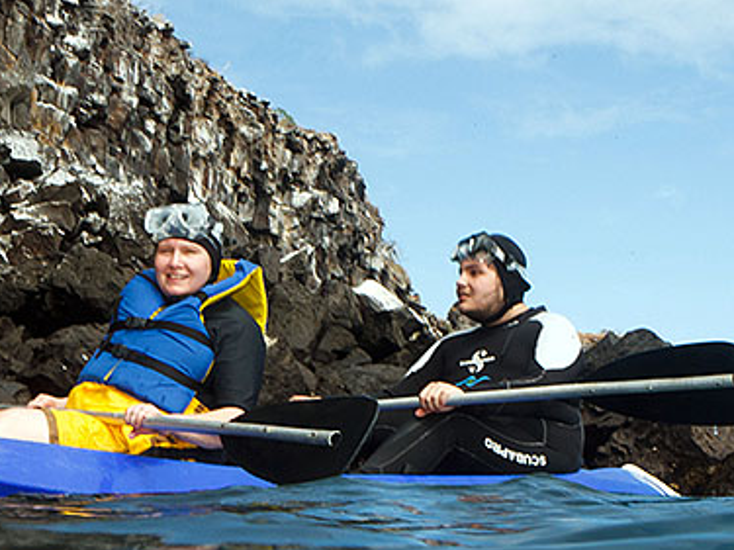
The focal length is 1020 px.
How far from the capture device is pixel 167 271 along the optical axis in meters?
5.05

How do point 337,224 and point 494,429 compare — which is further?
point 337,224

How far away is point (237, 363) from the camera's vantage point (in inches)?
193

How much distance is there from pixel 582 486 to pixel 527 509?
1.89 metres

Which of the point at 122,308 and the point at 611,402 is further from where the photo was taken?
the point at 611,402

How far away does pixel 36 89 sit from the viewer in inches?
743

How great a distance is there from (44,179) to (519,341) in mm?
11132

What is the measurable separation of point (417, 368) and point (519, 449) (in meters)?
1.06

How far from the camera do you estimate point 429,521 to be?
3.41m

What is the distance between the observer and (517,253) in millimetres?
6609

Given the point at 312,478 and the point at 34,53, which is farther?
the point at 34,53

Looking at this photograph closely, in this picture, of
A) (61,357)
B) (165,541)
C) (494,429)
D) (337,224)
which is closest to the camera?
(165,541)

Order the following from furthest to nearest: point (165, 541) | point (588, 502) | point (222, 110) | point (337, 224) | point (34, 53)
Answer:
point (337, 224) > point (222, 110) > point (34, 53) > point (588, 502) > point (165, 541)

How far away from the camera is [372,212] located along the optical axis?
44.5 m

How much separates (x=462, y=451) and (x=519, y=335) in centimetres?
80

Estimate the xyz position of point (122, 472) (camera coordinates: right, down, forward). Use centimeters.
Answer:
(-104, 84, 423)

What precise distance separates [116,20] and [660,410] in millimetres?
20700

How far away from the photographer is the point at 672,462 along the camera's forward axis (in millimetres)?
11164

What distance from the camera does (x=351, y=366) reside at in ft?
45.2

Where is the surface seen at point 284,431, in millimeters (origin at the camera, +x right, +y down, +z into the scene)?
(-372, 703, 4539)

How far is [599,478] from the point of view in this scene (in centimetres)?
609

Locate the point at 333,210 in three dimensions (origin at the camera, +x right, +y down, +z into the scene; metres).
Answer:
(-1.31, -2.43, 38.93)

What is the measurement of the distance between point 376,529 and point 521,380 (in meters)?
3.13
